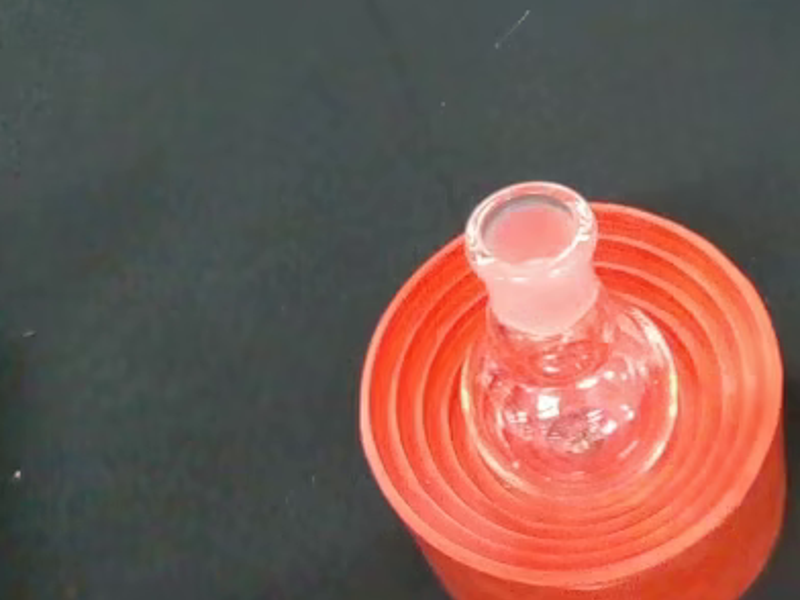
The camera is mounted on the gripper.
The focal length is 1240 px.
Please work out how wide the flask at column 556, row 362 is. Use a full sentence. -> In reality, the flask at column 556, row 362 is 41 millimetres wide.
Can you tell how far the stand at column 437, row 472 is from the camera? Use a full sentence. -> The stand at column 437, row 472 appears at a camera distance of 281 millimetres.
